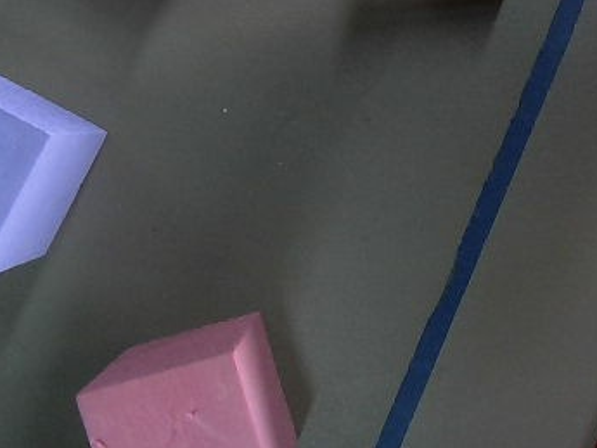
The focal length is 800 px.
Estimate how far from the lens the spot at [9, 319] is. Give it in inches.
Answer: 14.1 in
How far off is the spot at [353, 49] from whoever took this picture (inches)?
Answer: 13.0 in
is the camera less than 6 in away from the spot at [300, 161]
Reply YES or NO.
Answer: NO
